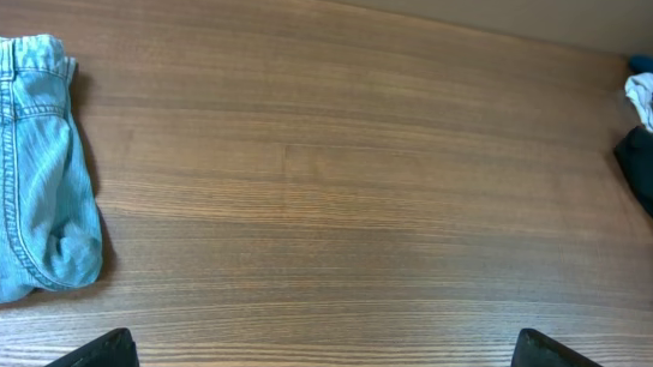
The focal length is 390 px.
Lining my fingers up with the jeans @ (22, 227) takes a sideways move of 9.1 in left.
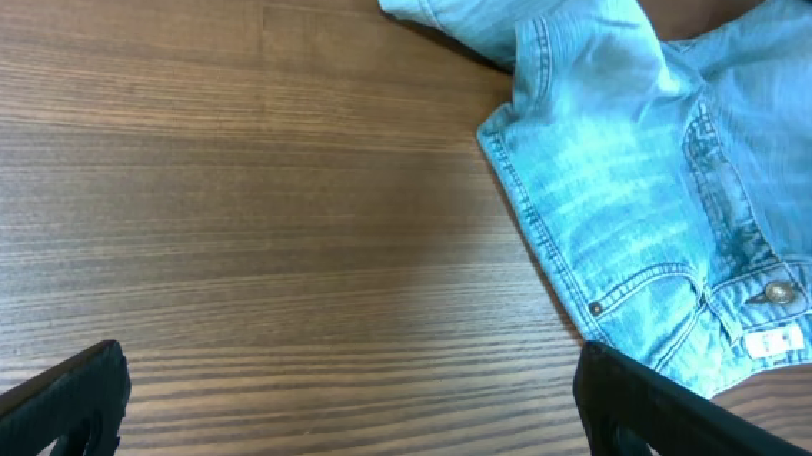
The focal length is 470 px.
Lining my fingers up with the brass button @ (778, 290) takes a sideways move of 13.1 in right.
